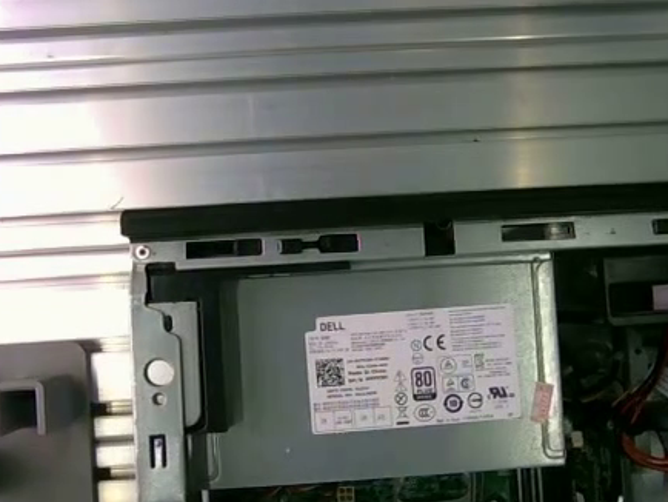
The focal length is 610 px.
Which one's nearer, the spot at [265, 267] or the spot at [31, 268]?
The spot at [265, 267]

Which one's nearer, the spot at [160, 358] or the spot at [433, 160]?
The spot at [160, 358]

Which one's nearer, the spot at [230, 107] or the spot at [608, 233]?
The spot at [608, 233]

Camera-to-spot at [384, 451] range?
8.6 in

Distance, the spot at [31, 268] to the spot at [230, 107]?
6.3 in

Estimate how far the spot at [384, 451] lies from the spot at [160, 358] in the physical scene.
3.4 in

